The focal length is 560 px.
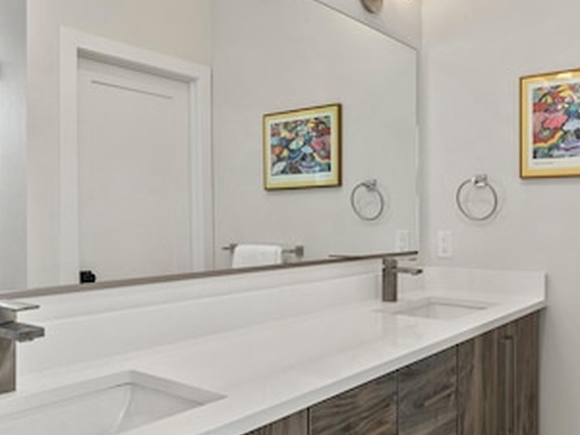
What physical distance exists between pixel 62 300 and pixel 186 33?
77cm

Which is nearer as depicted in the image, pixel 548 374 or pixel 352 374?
pixel 352 374

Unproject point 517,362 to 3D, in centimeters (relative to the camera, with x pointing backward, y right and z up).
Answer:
(-189, 81, -51)

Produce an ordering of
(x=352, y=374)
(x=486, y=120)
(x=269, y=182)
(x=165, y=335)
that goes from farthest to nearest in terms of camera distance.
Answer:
(x=486, y=120) → (x=269, y=182) → (x=165, y=335) → (x=352, y=374)

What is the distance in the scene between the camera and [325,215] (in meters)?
2.05

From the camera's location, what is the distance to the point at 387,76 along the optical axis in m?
2.31

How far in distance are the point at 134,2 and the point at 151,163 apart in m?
0.40

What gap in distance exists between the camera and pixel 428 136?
2.43m

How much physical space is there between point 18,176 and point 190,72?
1.76 ft

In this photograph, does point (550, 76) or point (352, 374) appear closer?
point (352, 374)

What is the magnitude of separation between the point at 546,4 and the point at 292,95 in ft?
3.54

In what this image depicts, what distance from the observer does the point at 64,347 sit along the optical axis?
1.33 meters

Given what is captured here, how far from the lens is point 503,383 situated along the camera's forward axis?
5.92 feet

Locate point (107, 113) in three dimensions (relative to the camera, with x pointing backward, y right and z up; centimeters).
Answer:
(-145, -42, 25)

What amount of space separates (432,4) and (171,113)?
4.68ft

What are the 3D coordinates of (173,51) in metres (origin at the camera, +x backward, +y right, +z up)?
(-1.58, -0.30, 0.45)

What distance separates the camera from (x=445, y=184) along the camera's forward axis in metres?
2.38

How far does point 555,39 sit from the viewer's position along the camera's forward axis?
6.70 feet

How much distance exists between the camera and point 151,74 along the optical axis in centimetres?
154

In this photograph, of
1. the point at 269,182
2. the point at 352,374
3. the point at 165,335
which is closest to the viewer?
the point at 352,374

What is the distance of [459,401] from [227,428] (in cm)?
88

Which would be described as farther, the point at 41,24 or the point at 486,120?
the point at 486,120

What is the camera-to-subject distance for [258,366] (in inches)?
50.3
